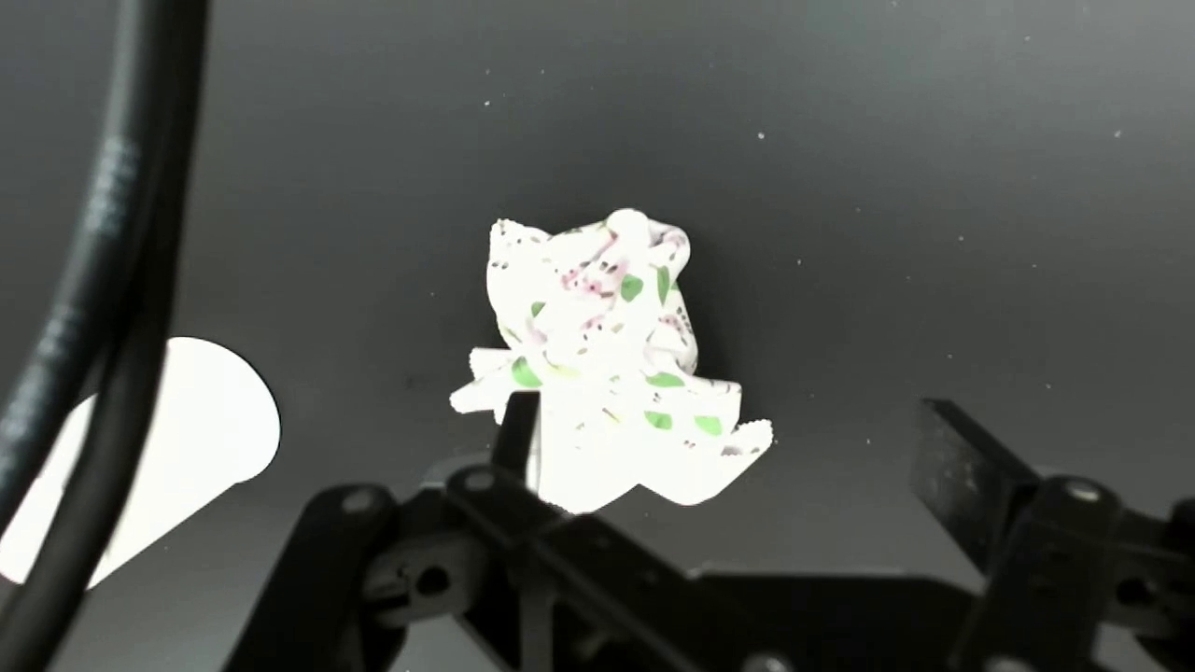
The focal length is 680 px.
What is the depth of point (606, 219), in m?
0.304
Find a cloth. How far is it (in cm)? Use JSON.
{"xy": [586, 301], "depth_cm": 29.5}
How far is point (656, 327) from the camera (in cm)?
29.6
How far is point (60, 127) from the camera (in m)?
0.326
